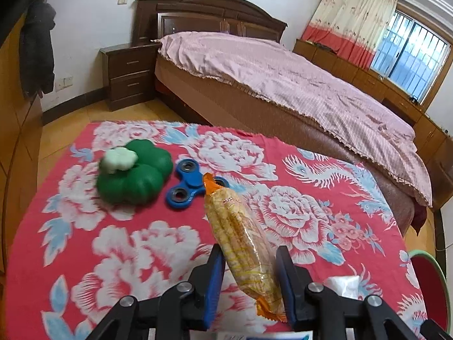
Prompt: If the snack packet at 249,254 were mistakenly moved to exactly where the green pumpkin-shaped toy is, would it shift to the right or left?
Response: Left.

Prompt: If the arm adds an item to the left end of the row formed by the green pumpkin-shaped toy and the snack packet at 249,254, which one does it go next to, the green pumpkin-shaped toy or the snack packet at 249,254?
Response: The green pumpkin-shaped toy.

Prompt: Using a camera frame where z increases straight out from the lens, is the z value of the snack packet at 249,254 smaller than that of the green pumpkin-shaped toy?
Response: Yes.

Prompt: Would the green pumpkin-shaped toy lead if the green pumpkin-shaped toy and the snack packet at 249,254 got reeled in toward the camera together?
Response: No.

